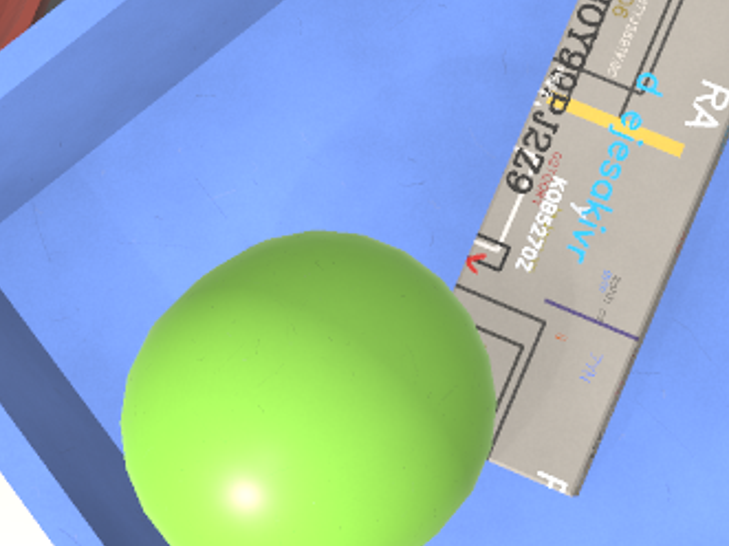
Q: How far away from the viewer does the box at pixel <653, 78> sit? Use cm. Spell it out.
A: Forty-six centimetres.
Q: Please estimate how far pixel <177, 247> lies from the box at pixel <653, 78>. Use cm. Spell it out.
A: Thirteen centimetres.
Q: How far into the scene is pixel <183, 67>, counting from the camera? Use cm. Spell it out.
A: Fifty-one centimetres.
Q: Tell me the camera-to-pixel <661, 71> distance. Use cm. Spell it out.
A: Forty-six centimetres.
